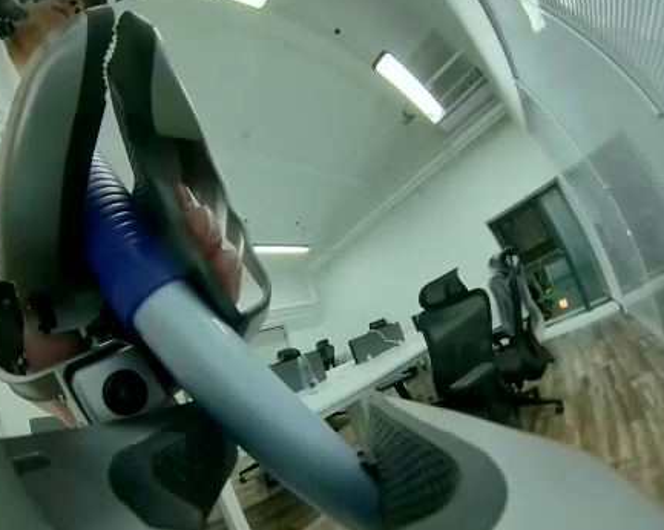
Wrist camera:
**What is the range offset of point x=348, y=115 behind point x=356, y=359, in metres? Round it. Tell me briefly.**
About 0.9 metres further away.

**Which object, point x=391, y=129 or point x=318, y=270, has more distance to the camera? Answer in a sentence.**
Point x=318, y=270 is deeper.

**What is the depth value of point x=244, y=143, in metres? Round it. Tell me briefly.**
About 2.9 metres from the camera.

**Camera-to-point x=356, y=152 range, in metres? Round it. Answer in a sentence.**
The camera is 3.7 metres from point x=356, y=152.

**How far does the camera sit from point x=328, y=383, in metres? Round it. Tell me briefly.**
Somewhere near 1.7 metres.

